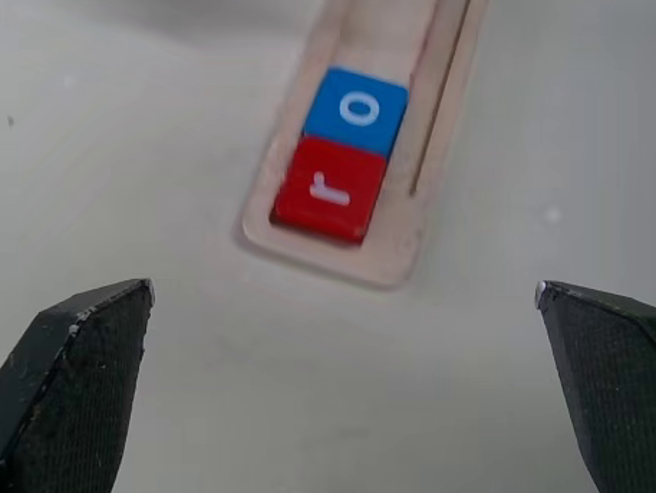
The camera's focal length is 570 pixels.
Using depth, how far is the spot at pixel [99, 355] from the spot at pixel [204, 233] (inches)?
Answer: The distance from the spot at pixel [99, 355] to the spot at pixel [204, 233] is 4.5 in.
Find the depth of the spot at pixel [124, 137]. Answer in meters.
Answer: The estimated depth of the spot at pixel [124, 137] from the camera is 0.201 m.
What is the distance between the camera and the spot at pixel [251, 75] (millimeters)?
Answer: Measured from the camera, the spot at pixel [251, 75] is 213 mm away.
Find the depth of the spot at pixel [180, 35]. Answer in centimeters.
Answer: The spot at pixel [180, 35] appears at a camera distance of 21.8 cm.
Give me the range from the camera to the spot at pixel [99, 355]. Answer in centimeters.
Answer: Relative to the camera, the spot at pixel [99, 355] sits at a depth of 7.5 cm.
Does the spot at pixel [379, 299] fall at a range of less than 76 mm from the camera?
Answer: no
